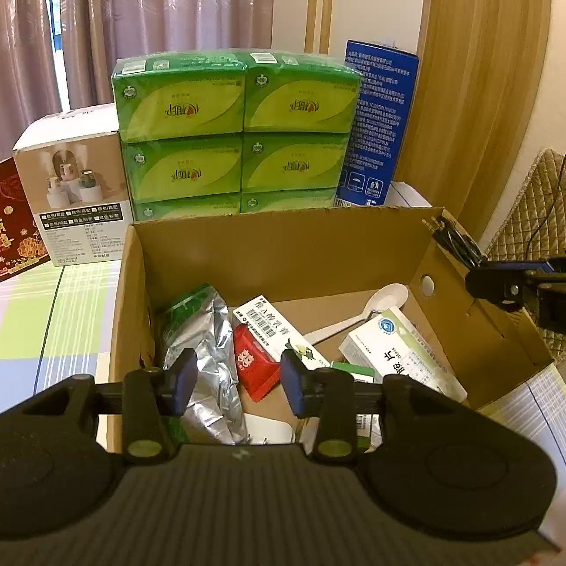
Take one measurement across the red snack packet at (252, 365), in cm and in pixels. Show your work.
Actual size ≈ 5.7 cm
Edges: (233, 341), (271, 388)
Size in the image = √((271 − 233)² + (388 − 341)²) = 60 px
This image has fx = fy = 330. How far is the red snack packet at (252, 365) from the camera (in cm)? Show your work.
Depth = focal length × actual size / size in the image = 330 × 5.7 / 60 = 31.4 cm
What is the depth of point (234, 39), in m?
1.017
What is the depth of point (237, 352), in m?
0.305
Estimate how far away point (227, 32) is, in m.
0.972
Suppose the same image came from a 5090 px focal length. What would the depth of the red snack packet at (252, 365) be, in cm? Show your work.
Depth = focal length × actual size / size in the image = 5090 × 5.7 / 60 = 483.6 cm
